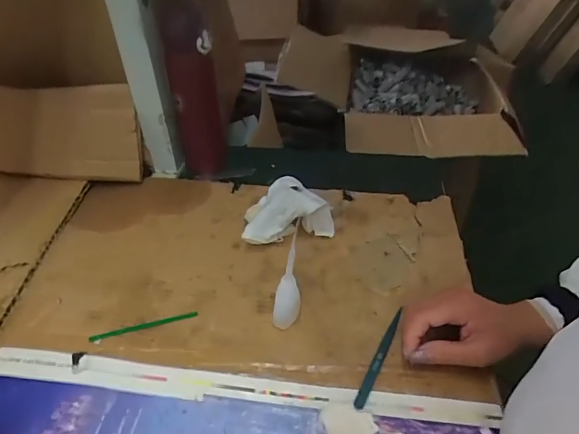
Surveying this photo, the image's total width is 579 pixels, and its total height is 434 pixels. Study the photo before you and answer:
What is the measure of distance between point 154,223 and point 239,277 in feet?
0.490

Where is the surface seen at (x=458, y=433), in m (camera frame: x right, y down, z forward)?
(0.144, 0.184, 0.354)

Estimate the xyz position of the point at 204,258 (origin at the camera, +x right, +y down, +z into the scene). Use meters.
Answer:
(-0.102, 0.050, 0.500)

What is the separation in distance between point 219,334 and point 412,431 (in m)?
0.200

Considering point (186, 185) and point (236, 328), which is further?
point (186, 185)

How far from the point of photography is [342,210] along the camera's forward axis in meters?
0.577

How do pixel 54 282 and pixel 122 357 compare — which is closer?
pixel 122 357

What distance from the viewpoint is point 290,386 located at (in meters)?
0.387

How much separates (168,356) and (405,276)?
0.902 feet

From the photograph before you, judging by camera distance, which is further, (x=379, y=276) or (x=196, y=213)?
(x=196, y=213)

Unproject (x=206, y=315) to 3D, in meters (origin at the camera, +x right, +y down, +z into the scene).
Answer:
(-0.088, 0.105, 0.443)

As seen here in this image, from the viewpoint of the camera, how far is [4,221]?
1.815 ft

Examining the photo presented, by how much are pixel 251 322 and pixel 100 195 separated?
0.330 metres

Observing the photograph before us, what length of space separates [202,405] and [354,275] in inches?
8.65

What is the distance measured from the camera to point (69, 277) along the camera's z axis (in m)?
0.474

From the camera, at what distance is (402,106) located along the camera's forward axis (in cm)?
150.5

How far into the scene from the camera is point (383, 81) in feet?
5.704

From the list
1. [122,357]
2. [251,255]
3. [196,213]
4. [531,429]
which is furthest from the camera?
[196,213]

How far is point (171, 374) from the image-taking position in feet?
1.282

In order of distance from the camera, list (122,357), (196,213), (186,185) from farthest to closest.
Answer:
(186,185) → (196,213) → (122,357)

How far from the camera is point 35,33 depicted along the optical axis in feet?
1.846

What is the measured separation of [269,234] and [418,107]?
4.163 ft

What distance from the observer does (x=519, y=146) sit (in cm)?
116.0
